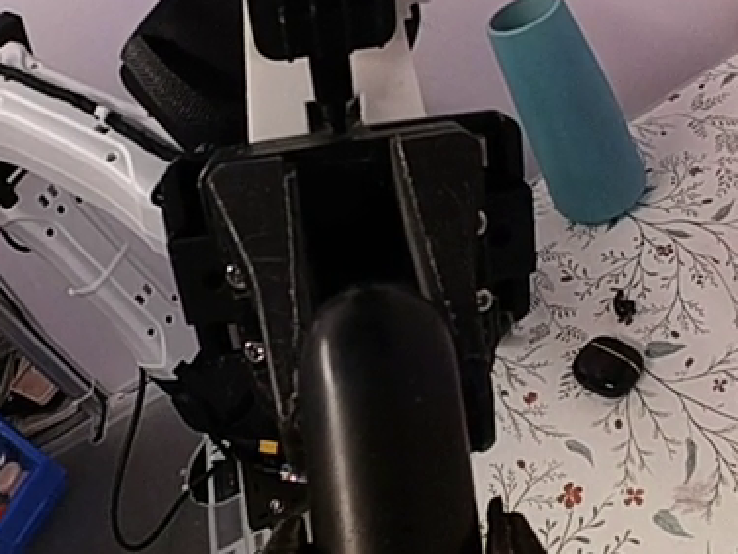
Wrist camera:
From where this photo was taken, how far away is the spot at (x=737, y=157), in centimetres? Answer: 57.2 centimetres
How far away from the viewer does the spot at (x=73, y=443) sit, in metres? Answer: 0.801 metres
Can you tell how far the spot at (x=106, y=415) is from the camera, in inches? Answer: 31.6 inches
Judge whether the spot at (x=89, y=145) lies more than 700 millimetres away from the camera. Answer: Nope
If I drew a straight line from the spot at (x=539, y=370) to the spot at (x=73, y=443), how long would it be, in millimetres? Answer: 605 millimetres
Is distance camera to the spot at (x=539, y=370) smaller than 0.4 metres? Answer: Nope
